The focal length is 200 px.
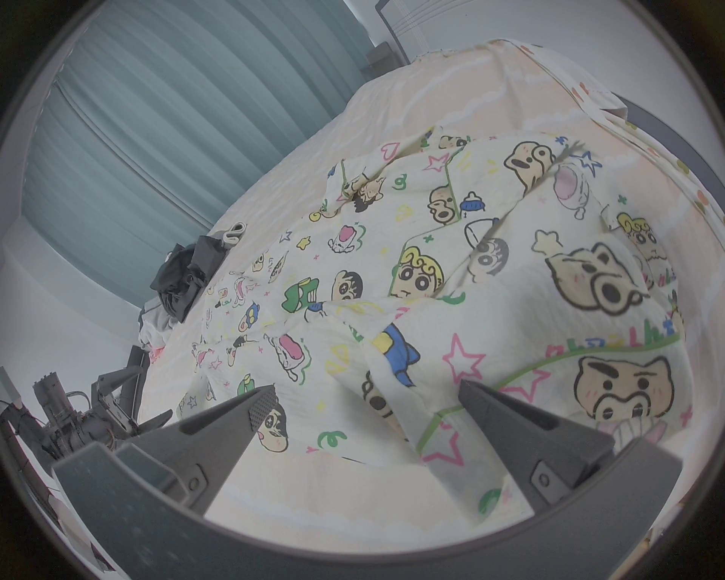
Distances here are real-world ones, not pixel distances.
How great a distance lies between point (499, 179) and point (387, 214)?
0.106m

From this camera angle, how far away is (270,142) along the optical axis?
3.462ft

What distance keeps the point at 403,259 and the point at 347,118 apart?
0.526 meters

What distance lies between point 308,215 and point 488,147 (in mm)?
230

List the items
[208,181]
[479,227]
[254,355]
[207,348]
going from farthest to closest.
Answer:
[208,181] > [207,348] > [254,355] > [479,227]

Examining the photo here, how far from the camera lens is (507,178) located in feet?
0.372

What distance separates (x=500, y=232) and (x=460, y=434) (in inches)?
4.99

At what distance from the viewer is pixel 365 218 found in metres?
0.203

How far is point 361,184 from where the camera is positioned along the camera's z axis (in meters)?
0.212

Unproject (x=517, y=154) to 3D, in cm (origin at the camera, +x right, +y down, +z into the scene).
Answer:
(11.9, -10.3, 10.4)

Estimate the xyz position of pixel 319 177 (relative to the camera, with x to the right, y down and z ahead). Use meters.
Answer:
(-0.087, -0.232, 0.367)

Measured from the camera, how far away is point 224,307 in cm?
30.4

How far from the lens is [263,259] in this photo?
0.308 metres

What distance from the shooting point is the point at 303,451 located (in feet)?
0.407

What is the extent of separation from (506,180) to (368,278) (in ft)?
0.444

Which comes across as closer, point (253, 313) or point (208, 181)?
point (253, 313)

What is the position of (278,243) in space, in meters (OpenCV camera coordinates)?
(-0.131, -0.073, 0.290)

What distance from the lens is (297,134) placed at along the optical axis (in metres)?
1.072

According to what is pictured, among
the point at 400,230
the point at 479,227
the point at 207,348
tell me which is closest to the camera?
the point at 479,227

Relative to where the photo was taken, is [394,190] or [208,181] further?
[208,181]

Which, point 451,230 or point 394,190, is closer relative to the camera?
point 451,230

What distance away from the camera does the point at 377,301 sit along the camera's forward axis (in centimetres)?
13.3

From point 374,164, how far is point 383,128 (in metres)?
0.104
